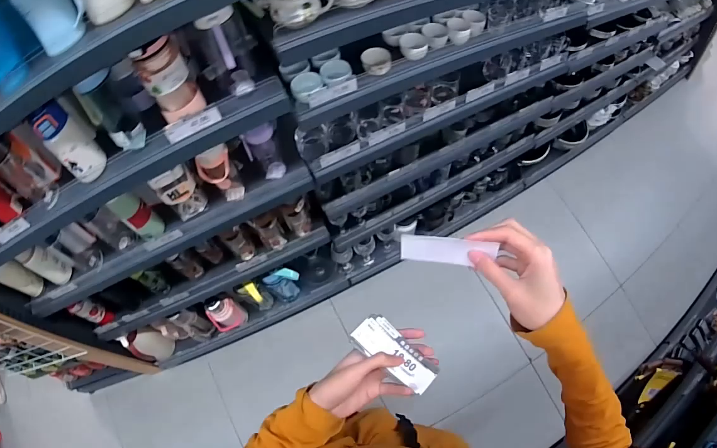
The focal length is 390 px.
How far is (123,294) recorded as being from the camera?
1002 mm

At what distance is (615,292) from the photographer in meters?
1.489

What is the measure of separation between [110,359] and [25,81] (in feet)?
3.945

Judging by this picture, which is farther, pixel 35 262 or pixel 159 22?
pixel 35 262

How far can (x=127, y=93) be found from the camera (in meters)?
0.578

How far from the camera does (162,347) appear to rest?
1327 millimetres

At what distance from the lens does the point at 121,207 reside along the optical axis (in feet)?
2.431

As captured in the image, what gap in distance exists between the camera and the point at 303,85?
709 millimetres

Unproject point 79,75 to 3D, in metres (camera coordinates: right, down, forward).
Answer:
(-0.412, -0.210, 0.428)

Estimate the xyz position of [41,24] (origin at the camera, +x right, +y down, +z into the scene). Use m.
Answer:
(-0.423, -0.256, 0.330)

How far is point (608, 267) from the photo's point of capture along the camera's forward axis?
1.596 meters

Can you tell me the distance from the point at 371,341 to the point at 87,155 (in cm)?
56.3

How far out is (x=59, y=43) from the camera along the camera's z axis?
375mm

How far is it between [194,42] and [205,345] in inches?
47.13

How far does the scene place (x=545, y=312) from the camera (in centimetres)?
33.4

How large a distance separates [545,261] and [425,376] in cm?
18.1

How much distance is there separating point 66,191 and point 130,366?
1052 mm

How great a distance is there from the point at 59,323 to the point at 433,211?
4.549 ft

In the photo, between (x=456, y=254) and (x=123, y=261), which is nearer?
(x=456, y=254)

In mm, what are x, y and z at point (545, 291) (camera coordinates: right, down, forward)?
(178, 68, 334)
